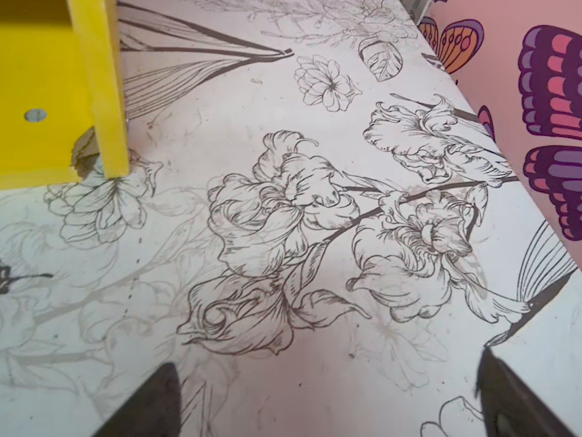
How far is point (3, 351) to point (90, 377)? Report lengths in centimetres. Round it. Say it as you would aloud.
three centimetres

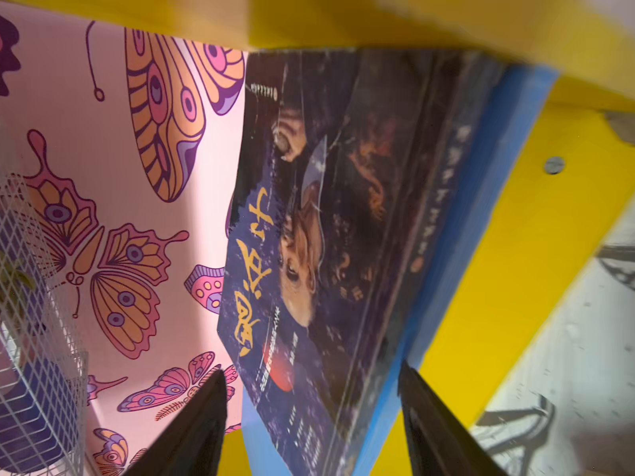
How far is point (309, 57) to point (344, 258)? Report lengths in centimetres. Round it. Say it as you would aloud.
seven centimetres

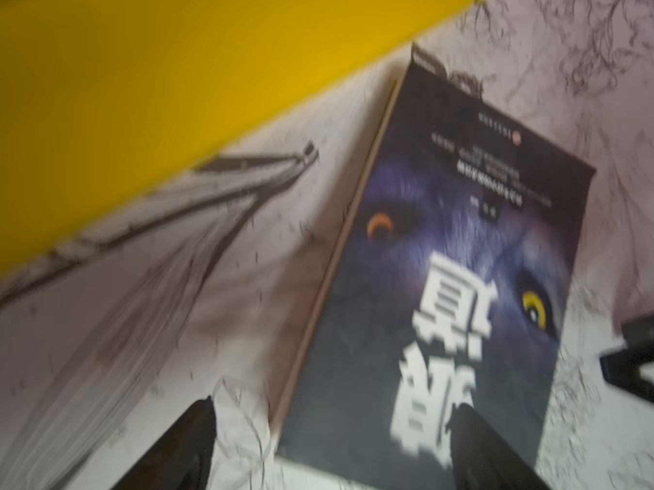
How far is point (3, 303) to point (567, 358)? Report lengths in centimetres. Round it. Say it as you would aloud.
thirty-two centimetres

